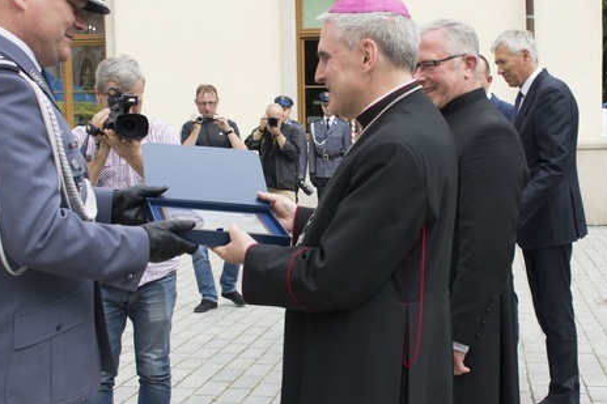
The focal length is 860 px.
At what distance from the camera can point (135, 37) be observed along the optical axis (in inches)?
536

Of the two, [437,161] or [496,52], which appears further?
[496,52]

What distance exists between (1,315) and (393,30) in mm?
1233

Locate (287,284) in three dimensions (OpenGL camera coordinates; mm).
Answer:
(-42, -213, -2229)

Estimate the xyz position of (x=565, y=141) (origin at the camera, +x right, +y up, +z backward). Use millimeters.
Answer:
(1405, 322, -4530)

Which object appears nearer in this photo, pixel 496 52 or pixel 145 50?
pixel 496 52

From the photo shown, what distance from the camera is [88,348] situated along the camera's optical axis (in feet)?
7.44

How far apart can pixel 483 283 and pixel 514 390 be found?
0.41m

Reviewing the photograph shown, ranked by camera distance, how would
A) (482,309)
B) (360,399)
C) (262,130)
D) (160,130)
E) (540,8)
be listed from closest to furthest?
(360,399) → (482,309) → (160,130) → (262,130) → (540,8)

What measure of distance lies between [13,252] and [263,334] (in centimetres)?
518

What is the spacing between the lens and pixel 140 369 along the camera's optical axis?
3907 mm

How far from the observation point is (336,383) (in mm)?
2221

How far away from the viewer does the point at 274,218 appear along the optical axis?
258 cm

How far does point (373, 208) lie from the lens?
7.00ft

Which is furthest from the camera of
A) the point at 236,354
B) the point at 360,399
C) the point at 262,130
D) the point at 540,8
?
the point at 540,8

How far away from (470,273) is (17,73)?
174 cm

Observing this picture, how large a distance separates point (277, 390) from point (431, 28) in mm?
2864

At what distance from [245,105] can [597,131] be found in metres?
5.49

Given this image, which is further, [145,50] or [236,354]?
[145,50]

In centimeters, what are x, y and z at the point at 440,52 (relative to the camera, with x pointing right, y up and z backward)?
(55, 60, -340)

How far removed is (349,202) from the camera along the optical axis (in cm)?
218

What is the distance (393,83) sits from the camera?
2.38 metres

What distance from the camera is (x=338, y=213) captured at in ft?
7.22
